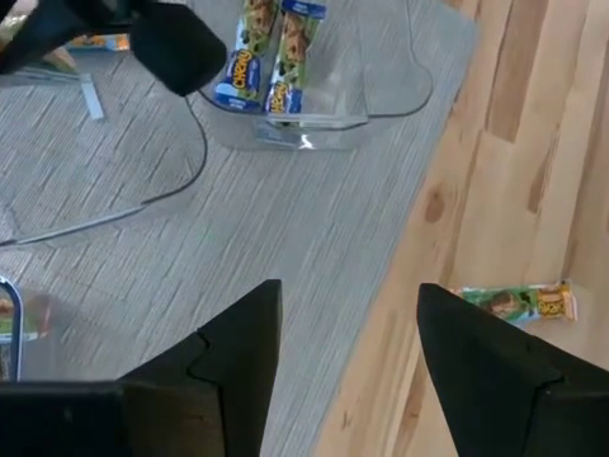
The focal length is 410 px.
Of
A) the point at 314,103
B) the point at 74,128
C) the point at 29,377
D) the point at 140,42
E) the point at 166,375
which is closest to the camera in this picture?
the point at 166,375

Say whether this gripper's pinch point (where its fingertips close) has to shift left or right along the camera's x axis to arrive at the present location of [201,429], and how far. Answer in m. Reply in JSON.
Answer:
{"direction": "left", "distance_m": 0.028}

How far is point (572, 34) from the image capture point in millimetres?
473

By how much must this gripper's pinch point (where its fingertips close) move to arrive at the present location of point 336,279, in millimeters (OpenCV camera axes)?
(15, 26, 261)

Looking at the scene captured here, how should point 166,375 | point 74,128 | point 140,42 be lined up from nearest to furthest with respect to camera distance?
point 166,375 < point 140,42 < point 74,128

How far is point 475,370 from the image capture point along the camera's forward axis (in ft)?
0.243

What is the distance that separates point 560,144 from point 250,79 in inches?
13.45

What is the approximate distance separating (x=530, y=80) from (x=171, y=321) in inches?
17.66

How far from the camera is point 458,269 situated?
0.395m

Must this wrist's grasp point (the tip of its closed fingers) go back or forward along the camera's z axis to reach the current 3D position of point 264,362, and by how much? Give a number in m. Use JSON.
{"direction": "back", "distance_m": 0.022}

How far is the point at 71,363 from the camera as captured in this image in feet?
1.045

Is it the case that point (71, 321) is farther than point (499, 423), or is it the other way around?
point (71, 321)

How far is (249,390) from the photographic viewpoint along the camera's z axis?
0.075 meters

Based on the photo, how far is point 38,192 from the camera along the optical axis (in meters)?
0.333

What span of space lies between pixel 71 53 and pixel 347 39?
0.817ft

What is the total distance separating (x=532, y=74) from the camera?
451mm

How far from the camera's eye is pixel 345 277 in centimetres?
37.1

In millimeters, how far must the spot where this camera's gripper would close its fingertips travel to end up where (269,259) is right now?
256

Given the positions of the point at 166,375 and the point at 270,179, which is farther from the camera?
the point at 270,179

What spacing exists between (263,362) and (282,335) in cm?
27.5

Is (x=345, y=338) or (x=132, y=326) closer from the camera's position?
(x=132, y=326)

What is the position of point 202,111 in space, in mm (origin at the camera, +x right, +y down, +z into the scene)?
(-90, -104, 369)

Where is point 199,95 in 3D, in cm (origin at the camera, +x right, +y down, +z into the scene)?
(-9.3, -11.8, 37.1)

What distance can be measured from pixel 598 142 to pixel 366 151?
28.4 cm

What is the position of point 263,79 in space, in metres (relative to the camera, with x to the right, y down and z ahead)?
(-0.037, -0.136, 0.377)

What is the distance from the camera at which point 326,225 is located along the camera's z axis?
0.375 meters

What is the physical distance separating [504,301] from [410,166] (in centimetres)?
15.7
